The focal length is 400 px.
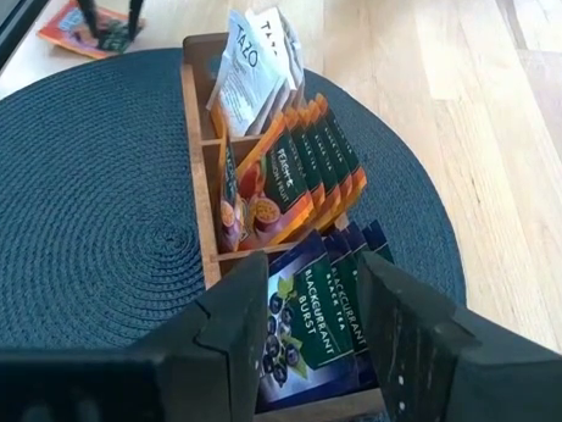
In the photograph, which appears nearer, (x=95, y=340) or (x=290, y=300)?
(x=290, y=300)

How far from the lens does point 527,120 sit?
13.09 inches

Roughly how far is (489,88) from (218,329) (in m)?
0.373

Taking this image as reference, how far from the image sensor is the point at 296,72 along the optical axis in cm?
22.4

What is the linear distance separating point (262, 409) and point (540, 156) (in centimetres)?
28.6

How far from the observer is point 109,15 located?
0.383 meters

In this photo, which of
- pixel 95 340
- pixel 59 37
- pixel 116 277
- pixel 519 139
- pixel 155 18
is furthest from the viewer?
pixel 155 18

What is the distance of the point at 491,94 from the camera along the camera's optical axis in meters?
0.348

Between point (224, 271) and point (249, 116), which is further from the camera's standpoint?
point (249, 116)

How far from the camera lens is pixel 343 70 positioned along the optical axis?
0.359 metres

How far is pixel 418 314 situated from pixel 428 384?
12 millimetres

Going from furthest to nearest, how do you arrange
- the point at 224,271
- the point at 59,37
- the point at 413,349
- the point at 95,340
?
the point at 59,37 → the point at 95,340 → the point at 224,271 → the point at 413,349

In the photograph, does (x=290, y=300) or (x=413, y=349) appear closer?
(x=413, y=349)

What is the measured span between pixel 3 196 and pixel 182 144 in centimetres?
12.8

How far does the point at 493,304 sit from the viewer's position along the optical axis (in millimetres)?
244

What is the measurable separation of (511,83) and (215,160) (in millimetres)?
289

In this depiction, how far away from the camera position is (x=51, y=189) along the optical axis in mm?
277

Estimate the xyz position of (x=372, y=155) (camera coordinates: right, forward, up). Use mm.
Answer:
(69, 301, 42)

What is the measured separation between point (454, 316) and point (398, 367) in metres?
0.018

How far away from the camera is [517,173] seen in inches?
11.87

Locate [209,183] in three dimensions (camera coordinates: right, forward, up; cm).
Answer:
(-4.2, 23.2, 1.6)

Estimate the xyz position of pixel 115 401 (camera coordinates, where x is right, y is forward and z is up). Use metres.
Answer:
(-0.015, 0.035, -0.017)

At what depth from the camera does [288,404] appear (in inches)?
6.56
